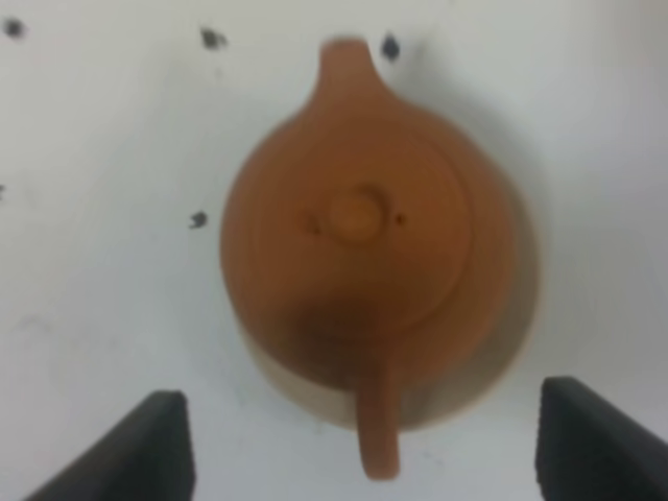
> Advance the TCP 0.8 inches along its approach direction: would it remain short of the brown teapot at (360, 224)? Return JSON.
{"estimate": true}
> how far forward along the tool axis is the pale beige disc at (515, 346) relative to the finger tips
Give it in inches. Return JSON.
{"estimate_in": 3.5}
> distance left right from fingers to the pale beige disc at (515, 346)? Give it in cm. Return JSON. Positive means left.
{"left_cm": -6.2}
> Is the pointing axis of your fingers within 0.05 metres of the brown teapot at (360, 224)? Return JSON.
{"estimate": true}
